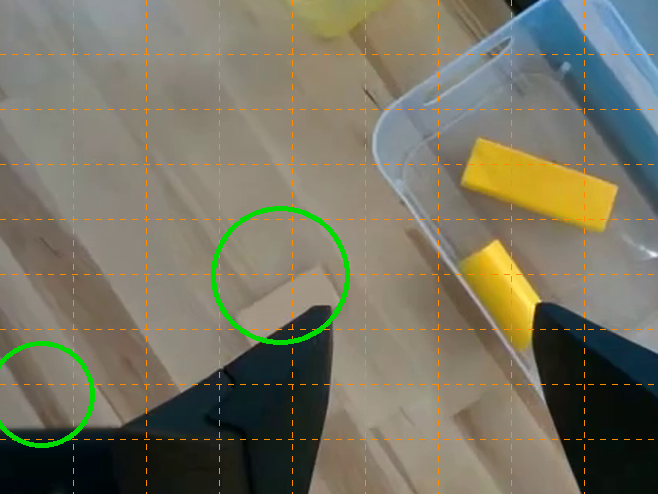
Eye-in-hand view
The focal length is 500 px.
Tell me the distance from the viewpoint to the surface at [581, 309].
30.0 cm
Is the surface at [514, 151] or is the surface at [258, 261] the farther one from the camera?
the surface at [258, 261]
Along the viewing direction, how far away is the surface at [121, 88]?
35.0 cm
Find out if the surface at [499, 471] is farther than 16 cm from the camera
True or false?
true
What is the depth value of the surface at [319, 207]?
32.7 cm
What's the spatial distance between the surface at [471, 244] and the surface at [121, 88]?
25.6 cm
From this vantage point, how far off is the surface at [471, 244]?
31.2 cm
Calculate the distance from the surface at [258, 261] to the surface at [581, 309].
21.1 cm
